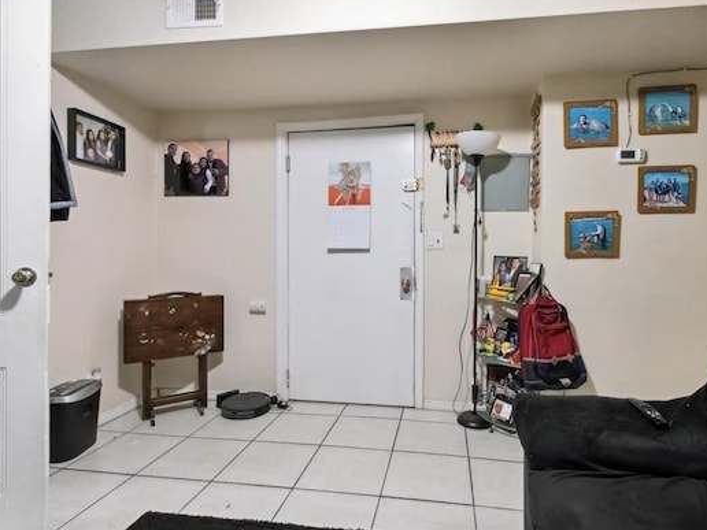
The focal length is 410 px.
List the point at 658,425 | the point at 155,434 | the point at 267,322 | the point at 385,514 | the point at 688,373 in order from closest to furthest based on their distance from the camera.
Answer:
the point at 658,425 < the point at 385,514 < the point at 688,373 < the point at 155,434 < the point at 267,322

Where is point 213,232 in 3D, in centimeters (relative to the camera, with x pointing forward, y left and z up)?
(308, 101, 25)

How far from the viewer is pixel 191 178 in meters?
3.09

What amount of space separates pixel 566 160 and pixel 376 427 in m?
1.95

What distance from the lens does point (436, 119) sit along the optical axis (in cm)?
270

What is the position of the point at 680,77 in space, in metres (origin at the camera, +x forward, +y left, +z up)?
(2.05, -1.79, 1.03)

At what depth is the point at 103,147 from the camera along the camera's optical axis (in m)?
2.66

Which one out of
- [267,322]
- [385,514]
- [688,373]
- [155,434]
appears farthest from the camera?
[267,322]

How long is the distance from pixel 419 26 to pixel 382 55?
0.32m

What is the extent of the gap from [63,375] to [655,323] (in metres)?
3.33

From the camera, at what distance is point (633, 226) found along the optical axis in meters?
2.14

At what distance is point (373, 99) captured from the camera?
2722mm

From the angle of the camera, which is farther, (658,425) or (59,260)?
(59,260)

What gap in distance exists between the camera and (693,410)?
1154 millimetres

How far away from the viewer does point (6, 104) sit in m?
1.54

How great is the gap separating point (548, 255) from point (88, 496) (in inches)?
100

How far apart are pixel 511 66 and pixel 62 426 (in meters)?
3.03

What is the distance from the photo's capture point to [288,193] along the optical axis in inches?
116

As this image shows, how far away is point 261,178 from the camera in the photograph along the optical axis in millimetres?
2994

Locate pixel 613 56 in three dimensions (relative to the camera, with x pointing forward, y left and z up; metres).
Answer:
(1.98, -1.36, 1.09)

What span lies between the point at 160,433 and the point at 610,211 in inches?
115

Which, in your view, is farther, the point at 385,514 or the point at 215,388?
the point at 215,388
